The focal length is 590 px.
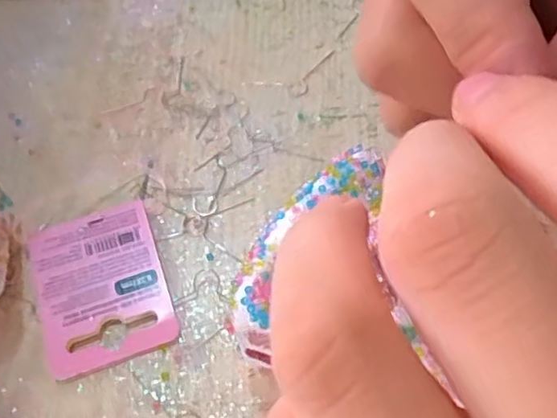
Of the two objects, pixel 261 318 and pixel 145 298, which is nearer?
pixel 261 318

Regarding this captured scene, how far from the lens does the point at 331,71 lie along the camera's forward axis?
0.876 ft

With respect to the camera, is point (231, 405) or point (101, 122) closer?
point (231, 405)

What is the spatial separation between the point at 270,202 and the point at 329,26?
0.341 ft

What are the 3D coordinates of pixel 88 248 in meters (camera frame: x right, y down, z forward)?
(-0.071, 0.015, 0.217)

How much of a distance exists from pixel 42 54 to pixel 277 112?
0.12 meters

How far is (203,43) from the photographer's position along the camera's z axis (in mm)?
284

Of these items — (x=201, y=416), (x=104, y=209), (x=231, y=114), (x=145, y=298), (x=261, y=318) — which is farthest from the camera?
(x=231, y=114)

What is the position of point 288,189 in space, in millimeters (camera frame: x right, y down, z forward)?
(4, -8, 235)

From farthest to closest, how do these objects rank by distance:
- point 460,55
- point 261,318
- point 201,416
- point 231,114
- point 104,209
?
point 231,114 → point 104,209 → point 201,416 → point 261,318 → point 460,55

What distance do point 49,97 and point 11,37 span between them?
0.170 feet

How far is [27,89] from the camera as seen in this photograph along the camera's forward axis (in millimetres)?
272

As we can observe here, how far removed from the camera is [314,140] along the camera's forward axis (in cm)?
24.7

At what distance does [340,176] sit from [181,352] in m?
0.08

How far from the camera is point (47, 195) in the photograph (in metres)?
0.24

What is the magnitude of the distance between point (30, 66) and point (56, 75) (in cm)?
1.5

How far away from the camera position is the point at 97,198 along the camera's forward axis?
0.777 feet

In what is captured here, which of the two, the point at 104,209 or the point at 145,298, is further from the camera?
the point at 104,209

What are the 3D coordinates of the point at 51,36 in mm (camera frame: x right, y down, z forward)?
(-114, -86, 291)

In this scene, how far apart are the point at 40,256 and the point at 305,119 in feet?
0.40

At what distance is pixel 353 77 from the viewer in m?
0.26

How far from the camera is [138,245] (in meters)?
0.22

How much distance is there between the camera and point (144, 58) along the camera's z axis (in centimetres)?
28.2
